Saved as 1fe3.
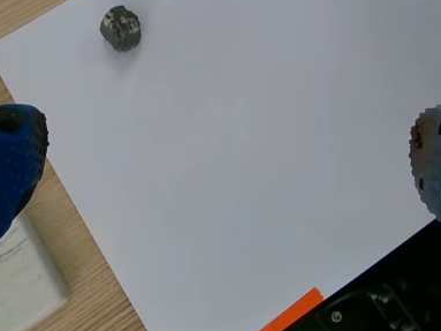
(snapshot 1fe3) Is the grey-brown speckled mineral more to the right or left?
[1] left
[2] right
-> [1]
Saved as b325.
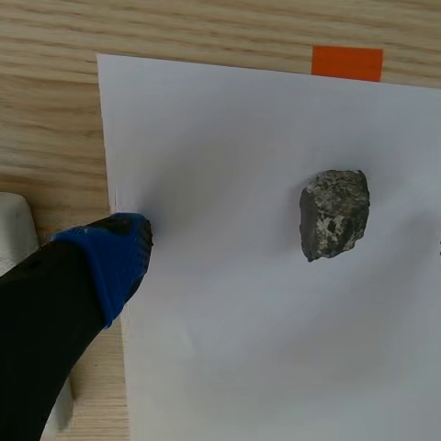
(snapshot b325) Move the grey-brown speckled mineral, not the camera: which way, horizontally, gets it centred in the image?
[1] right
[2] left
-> [2]
